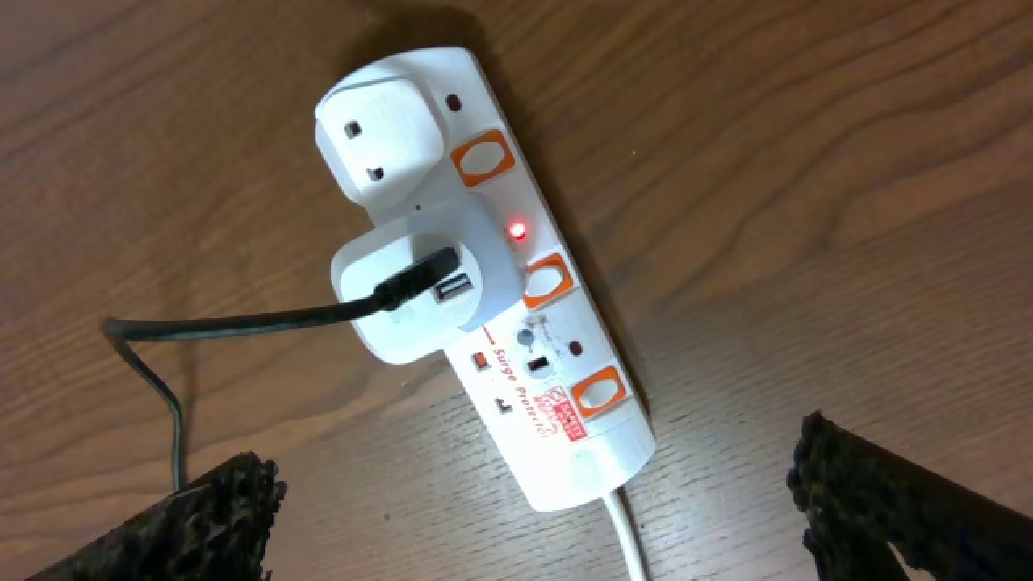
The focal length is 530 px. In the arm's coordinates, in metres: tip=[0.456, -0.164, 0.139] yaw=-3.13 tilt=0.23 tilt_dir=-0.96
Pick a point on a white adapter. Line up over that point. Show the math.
White adapter: pixel (393, 331)
Where the gripper would land: (553, 302)
Error right in the image ≈ -0.056 m
Error up in the image ≈ -0.004 m
Image right, in the arm's axes = (cos(yaw), sin(yaw)) = (cos(-3.13), sin(-3.13)) = (-1.000, -0.012)
Image up, in the arm's axes = (-sin(yaw), cos(yaw)) = (0.012, -1.000)
Move = error right × image right + error up × image up = -0.056 × (-1.000, -0.012) + (-0.004) × (0.012, -1.000) = (0.056, 0.005) m
Goal = tip + move = (0.456, -0.164) + (0.056, 0.005) = (0.512, -0.159) m
Distance to move = √(0.056² + 0.005²) = 0.056 m
Lined up already (within 0.02 m)? 0.056 ≥ 0.02, so no
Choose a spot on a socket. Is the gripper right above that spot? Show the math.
Socket: pixel (556, 363)
Where the gripper would land: (553, 302)
Error right in the image ≈ 0.002 m
Error up in the image ≈ -0.027 m
Image right, in the arm's axes = (cos(yaw), sin(yaw)) = (cos(-3.13), sin(-3.13)) = (-1.000, -0.012)
Image up, in the arm's axes = (-sin(yaw), cos(yaw)) = (0.012, -1.000)
Move = error right × image right + error up × image up = 0.002 × (-1.000, -0.012) + (-0.027) × (0.012, -1.000) = (-0.002, 0.027) m
Goal = tip + move = (0.456, -0.164) + (-0.002, 0.027) = (0.454, -0.137) m
Distance to move = √((-0.002)² + 0.027²) = 0.027 m
Lined up (within 0.02 m)? 0.027 ≥ 0.02, so no
